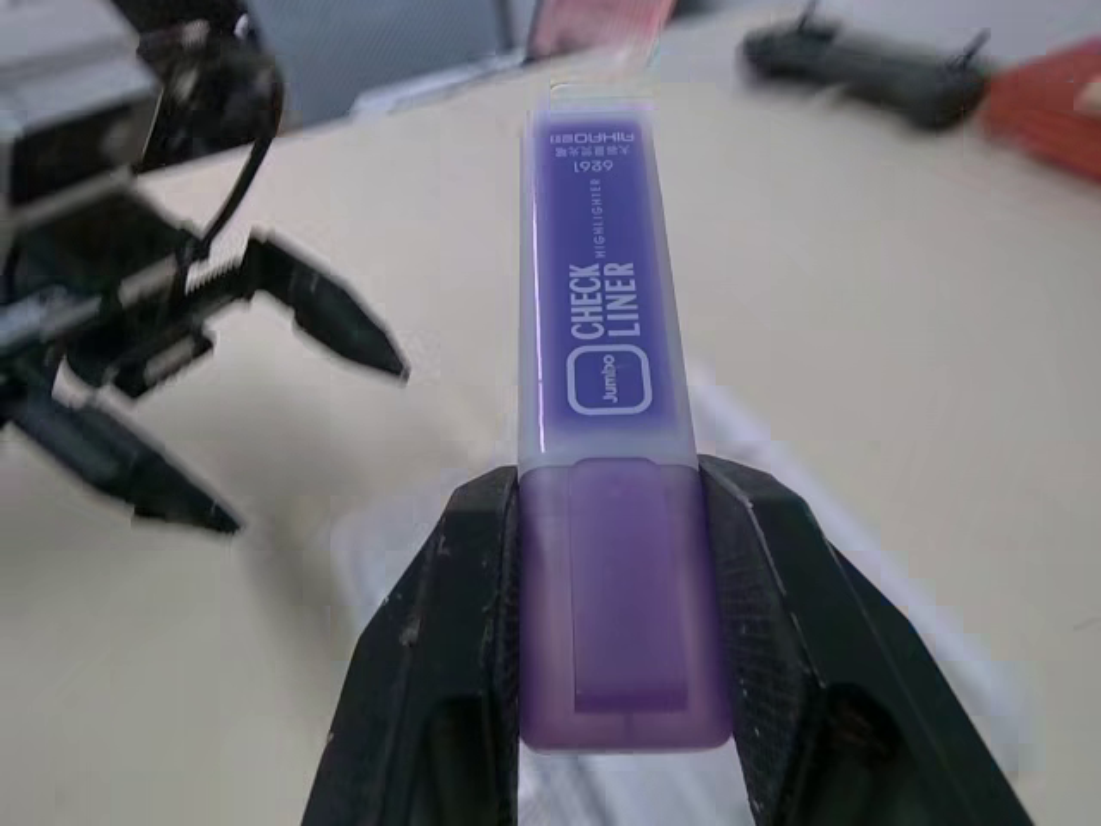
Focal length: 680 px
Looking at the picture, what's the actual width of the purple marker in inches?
0.9 in
